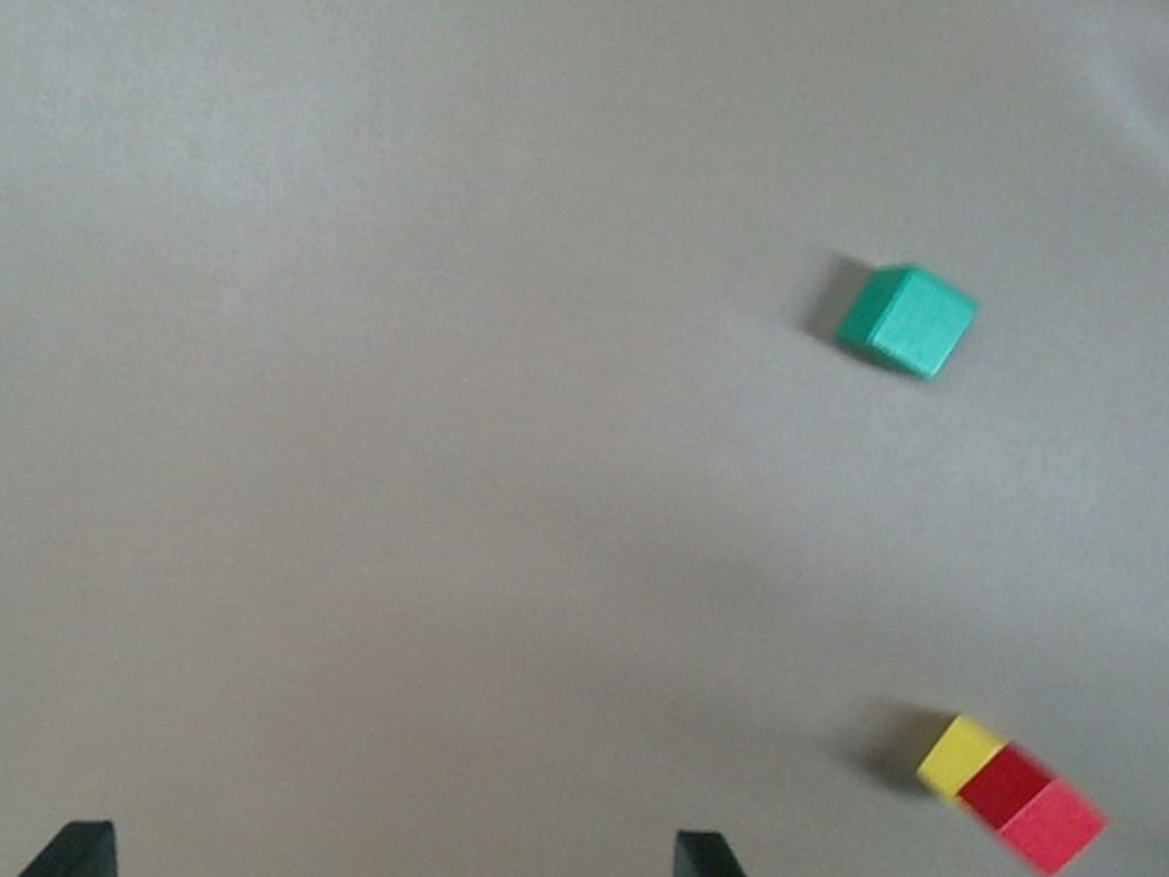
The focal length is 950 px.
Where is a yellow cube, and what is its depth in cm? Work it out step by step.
Position in the image: (965, 746)
Opposite edges: (934, 790), (982, 726)
Size in pixels = sqrt((982 - 934)**2 + (790 - 726)**2) = 80 px
Physical size ~ 5.4 cm
Depth = focal length * physical size / size in pixels = 950 * 5.4 / 80 = 64.1 cm
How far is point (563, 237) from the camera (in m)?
0.58
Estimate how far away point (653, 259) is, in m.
0.58
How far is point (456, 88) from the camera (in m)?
0.56
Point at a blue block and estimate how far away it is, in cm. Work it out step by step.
Position in the image: (912, 320)
Opposite edges: (861, 294), (955, 346)
Size in pixels = sqrt((955 - 861)**2 + (346 - 294)**2) = 107 px
Physical size ~ 6.2 cm
Depth = focal length * physical size / size in pixels = 950 * 6.2 / 107 = 55.0 cm
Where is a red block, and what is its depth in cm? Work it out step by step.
Position in the image: (1024, 802)
Opposite edges: (1002, 839), (1060, 780)
Size in pixels = sqrt((1060 - 1002)**2 + (839 - 780)**2) = 83 px
Physical size ~ 4.9 cm
Depth = focal length * physical size / size in pixels = 950 * 4.9 / 83 = 56.1 cm
